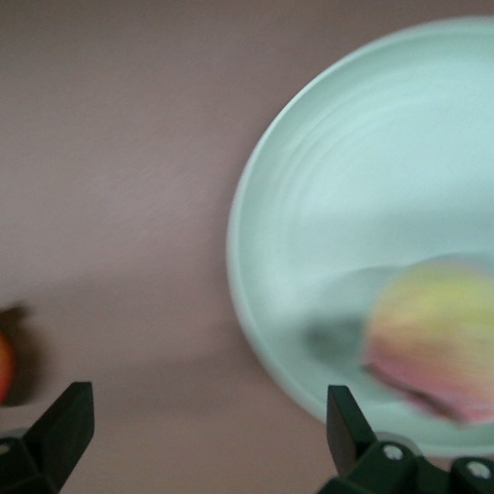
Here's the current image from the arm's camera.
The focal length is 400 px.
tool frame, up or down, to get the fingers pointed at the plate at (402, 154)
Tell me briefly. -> The gripper should go up.
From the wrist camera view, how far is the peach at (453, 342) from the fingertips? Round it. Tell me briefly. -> Around 0.11 meters, I'd say.
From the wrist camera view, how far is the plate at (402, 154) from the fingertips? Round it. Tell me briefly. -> Around 0.17 meters, I'd say.
